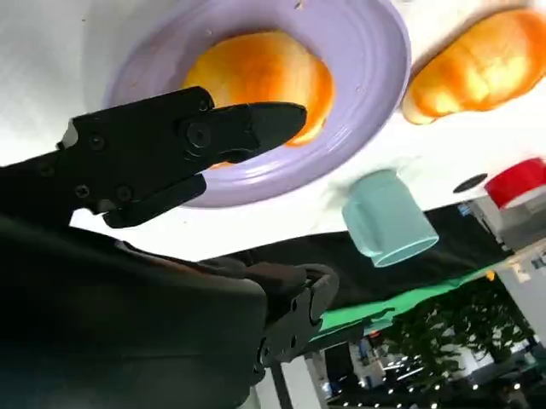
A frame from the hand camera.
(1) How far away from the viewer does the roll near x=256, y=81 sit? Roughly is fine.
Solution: 16 centimetres
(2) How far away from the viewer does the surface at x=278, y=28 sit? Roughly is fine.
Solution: 18 centimetres
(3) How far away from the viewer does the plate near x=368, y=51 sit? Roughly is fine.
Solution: 21 centimetres
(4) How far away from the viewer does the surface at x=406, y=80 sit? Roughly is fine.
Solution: 22 centimetres
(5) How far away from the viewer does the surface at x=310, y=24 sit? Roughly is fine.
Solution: 18 centimetres
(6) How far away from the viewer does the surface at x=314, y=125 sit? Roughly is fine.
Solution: 20 centimetres
